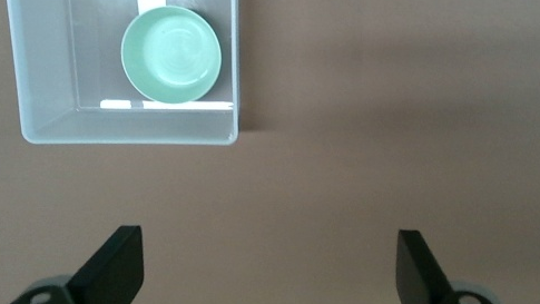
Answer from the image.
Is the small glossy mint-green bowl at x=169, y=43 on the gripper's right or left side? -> The small glossy mint-green bowl at x=169, y=43? left.
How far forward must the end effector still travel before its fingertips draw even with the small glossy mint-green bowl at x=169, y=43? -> Roughly 0.406 m.
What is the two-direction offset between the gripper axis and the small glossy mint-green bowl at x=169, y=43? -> You'd move 0.158 m left and 0.088 m up.
